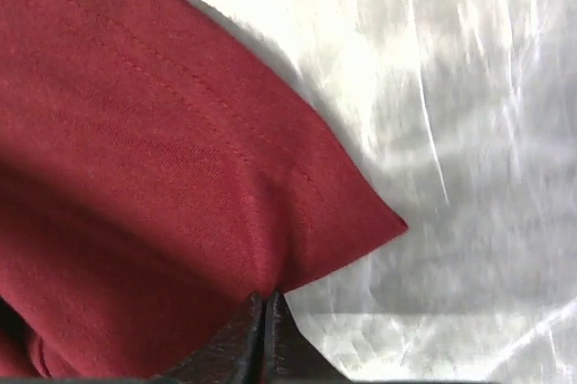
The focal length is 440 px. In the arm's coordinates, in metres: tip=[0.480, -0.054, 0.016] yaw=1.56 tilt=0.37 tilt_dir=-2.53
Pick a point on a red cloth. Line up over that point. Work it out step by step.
Red cloth: at (122, 175)
Going straight down, the gripper lands at: (266, 302)
Gap right in the image ≈ -0.043 m
Gap up in the image ≈ 0.044 m
Image right, in the arm's axes = (cos(yaw), sin(yaw)) = (cos(1.56), sin(1.56)) = (0.011, 1.000)
Image up, in the arm's axes = (-sin(yaw), cos(yaw)) = (-1.000, 0.011)
Move = gap right × image right + gap up × image up = -0.043 × (0.011, 1.000) + 0.044 × (-1.000, 0.011) = (-0.044, -0.043) m
New position = tip + move = (0.480, -0.054) + (-0.044, -0.043) = (0.436, -0.097) m
Distance to move = √((-0.044)² + (-0.043)²) = 0.062 m
Lined up already (within 0.02 m)? 0.062 ≥ 0.02, so no
